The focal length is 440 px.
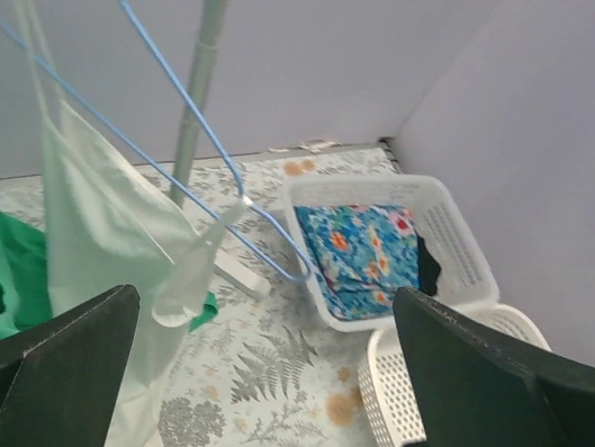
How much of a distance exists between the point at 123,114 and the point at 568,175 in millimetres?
723

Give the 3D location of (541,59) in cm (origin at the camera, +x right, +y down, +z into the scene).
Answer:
(40.4, -27.1, 76.2)

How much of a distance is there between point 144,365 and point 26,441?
476mm

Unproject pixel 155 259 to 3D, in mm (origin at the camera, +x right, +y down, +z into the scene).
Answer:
(-131, 33, 400)

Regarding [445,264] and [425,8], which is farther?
[445,264]

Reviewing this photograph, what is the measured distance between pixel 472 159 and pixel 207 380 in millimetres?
653

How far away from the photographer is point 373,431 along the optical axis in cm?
62.2

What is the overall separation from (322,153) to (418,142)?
0.23 meters

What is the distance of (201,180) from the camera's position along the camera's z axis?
77.9 cm

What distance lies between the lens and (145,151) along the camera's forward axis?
75.1cm

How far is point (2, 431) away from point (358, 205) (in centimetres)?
74.8

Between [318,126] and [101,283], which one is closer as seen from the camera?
[101,283]

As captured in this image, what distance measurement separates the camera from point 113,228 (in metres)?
0.40

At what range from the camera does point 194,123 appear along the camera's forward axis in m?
0.50

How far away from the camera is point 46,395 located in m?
0.09

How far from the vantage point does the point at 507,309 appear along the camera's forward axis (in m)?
0.77

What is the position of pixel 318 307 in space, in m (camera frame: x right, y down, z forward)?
(0.029, 0.116, 0.604)

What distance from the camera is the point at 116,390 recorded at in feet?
0.41

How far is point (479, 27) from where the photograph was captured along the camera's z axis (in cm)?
85.2

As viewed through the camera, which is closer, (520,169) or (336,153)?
(520,169)

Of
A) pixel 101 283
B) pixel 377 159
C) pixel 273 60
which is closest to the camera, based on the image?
pixel 101 283

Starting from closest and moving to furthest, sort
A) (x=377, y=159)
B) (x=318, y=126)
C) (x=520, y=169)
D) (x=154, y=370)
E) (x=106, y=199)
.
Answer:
(x=106, y=199)
(x=154, y=370)
(x=520, y=169)
(x=318, y=126)
(x=377, y=159)

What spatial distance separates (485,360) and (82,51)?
0.61m
